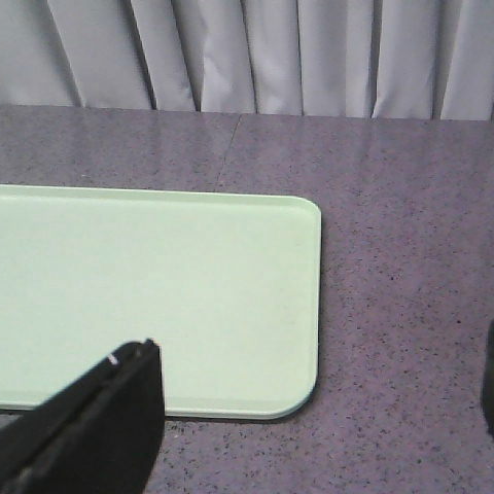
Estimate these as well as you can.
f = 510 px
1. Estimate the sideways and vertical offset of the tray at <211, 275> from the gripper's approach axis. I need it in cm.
left: 9.1 / down: 11.8
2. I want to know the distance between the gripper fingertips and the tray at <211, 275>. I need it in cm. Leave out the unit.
34.0
